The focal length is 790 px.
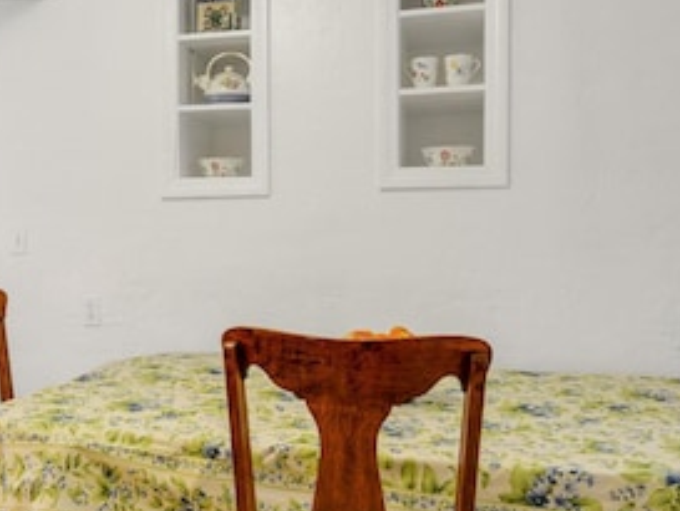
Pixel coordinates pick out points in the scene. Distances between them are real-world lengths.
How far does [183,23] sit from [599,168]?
1.56 meters

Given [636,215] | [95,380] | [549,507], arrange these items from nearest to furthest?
[549,507] → [95,380] → [636,215]

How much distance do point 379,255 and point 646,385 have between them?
0.89m

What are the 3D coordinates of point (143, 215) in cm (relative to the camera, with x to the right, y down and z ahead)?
(-77, -16, 300)

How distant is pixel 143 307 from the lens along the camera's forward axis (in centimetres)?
300

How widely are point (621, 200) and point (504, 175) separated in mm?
361

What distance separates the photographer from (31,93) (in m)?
3.05

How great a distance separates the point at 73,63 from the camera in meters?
3.03

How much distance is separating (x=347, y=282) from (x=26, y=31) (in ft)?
5.44

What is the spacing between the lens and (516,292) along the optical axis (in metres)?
2.86

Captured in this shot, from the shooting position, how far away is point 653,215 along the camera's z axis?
281cm

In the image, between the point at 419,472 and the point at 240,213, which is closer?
the point at 419,472

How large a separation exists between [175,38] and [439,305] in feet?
4.55

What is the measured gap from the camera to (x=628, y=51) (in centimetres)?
281

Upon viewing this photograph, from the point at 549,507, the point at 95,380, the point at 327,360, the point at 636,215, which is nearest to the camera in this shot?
the point at 327,360

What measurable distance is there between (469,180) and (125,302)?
1.34 meters

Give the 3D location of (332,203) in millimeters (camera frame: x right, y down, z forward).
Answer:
(-43, -190, 2920)

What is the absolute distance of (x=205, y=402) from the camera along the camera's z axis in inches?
79.1

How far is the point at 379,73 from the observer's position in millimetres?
2883

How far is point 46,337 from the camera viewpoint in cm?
304

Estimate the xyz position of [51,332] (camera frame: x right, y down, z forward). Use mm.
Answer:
(-1167, 315, 3039)

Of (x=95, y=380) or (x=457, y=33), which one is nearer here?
(x=95, y=380)
